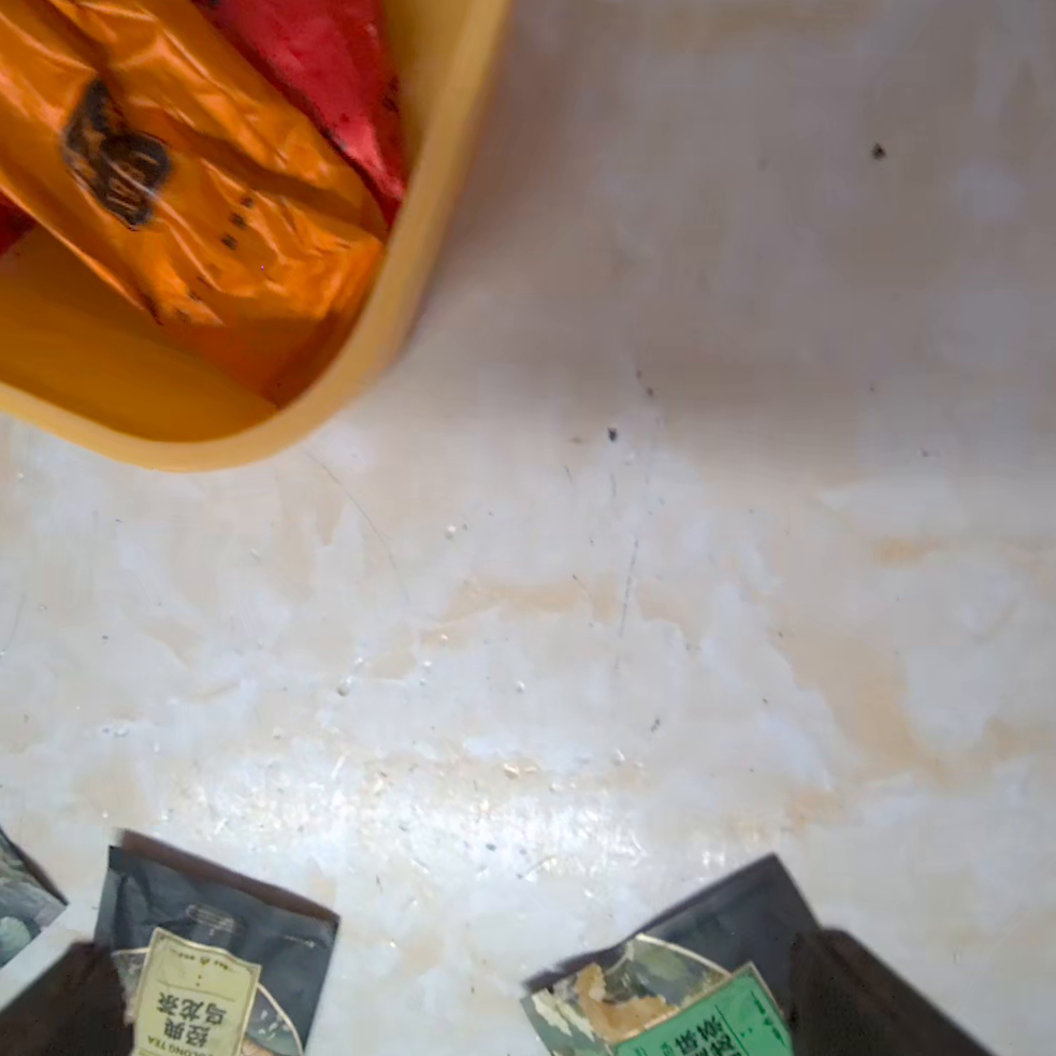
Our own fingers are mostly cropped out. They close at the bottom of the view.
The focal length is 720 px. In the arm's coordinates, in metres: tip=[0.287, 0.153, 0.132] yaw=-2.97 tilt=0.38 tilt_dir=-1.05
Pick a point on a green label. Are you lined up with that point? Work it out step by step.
Green label: at (720, 1047)
Going straight down, the gripper lands at: (507, 723)
Gap right in the image ≈ 0.066 m
Gap up in the image ≈ -0.093 m
Image right, in the arm's axes = (cos(yaw), sin(yaw)) = (cos(-2.97), sin(-2.97)) = (-0.985, -0.171)
Image up, in the arm's axes = (-sin(yaw), cos(yaw)) = (0.171, -0.985)
Move = gap right × image right + gap up × image up = 0.066 × (-0.985, -0.171) + (-0.093) × (0.171, -0.985) = (-0.081, 0.080) m
Goal = tip + move = (0.287, 0.153) + (-0.081, 0.080) = (0.206, 0.233) m
Length of the move = √((-0.081)² + 0.080²) = 0.114 m
Lined up (within 0.02 m)? 0.114 ≥ 0.02, so no
